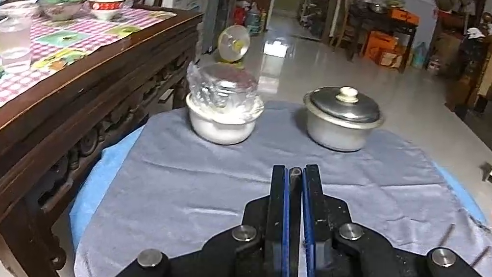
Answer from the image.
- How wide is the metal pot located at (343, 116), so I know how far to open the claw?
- 19.9 centimetres
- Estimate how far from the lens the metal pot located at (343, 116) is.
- 72.1 centimetres
